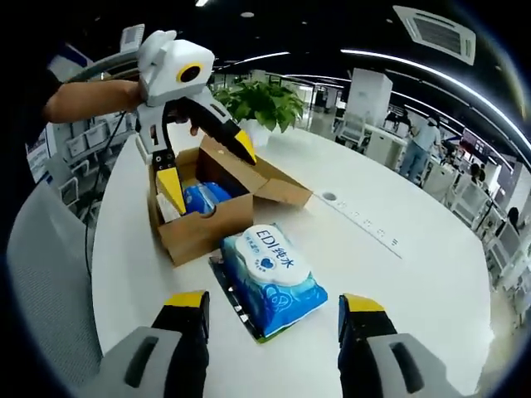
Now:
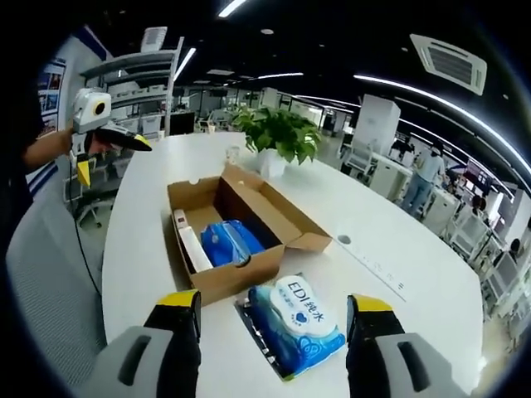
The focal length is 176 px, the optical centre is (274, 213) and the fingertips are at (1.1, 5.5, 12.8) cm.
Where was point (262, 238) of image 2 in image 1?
[234, 193]
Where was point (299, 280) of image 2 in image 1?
[269, 229]
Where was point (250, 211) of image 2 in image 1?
[224, 171]
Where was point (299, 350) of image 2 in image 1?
[266, 300]
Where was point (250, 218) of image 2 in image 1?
[225, 178]
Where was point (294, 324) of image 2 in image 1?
[257, 270]
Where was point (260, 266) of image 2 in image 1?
[230, 217]
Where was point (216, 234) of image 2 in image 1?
[190, 195]
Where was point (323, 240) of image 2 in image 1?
[299, 192]
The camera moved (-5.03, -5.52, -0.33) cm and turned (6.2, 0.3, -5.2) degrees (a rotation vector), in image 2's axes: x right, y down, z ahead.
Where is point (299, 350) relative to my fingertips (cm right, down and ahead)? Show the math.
Match in image 1: (266, 300)
Lens distortion: too large to triangulate
Depth by eye ≈ 16.4 cm
Right of the camera ≈ 3.1 cm
Down from the camera ≈ 16.7 cm
Offset = (right, down, depth) − fingertips = (3.1, 16.7, 16.4) − (1.1, 5.5, 12.8) = (2.0, 11.2, 3.6) cm
Would the fingertips close on that exact spot? no
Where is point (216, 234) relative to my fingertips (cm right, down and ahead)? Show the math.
Match in image 1: (190, 195)
Lens distortion: too large to triangulate
Depth by eye ≈ 31.1 cm
Right of the camera ≈ -10.7 cm
Down from the camera ≈ 3.9 cm
Offset = (right, down, depth) − fingertips = (-10.7, 3.9, 31.1) − (1.1, 5.5, 12.8) = (-11.8, -1.6, 18.3) cm
Would the fingertips close on that exact spot? no
